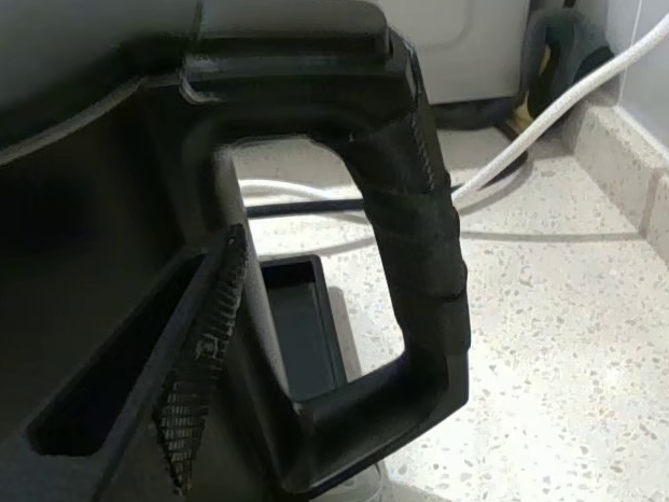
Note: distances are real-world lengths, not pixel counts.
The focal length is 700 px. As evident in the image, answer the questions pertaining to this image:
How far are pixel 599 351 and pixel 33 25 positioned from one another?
0.276 metres

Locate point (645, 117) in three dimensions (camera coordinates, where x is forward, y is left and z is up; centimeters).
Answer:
(38.5, -17.9, 7.7)

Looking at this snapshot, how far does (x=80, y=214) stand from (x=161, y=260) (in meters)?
0.022

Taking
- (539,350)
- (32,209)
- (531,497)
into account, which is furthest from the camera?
(539,350)

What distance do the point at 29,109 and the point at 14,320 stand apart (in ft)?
0.113

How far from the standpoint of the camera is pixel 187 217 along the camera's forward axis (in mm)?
145

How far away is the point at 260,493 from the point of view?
20.2 centimetres

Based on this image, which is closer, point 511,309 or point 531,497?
point 531,497

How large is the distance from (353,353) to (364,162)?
7.19 inches

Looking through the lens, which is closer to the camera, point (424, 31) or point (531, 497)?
point (531, 497)

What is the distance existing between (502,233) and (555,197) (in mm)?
50

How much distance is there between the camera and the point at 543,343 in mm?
329

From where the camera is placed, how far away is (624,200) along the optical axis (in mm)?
396

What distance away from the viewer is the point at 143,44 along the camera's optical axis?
0.423 feet

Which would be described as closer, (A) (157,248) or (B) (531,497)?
(A) (157,248)

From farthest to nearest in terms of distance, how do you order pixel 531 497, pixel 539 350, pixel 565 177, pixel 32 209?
1. pixel 565 177
2. pixel 539 350
3. pixel 531 497
4. pixel 32 209

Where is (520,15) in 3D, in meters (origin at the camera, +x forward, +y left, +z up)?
(0.440, -0.120, 0.150)

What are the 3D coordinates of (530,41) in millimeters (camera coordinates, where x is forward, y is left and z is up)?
(445, -128, 135)

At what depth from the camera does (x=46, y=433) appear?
0.083m

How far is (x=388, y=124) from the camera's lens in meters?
0.143

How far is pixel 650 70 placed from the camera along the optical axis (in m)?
0.375

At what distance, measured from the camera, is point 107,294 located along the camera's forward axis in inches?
5.25
